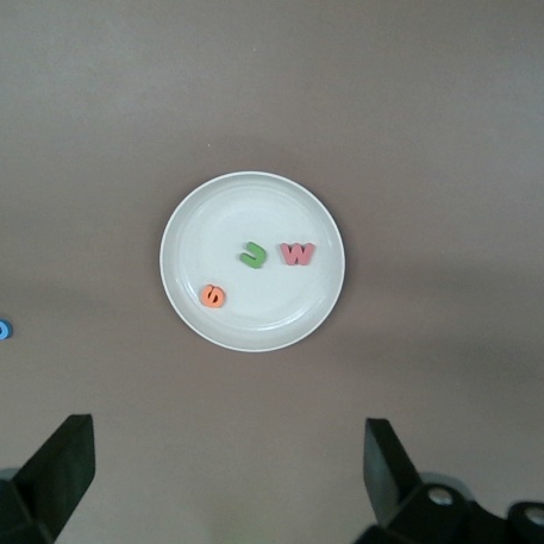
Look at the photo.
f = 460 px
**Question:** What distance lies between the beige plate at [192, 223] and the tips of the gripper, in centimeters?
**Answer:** 36.0

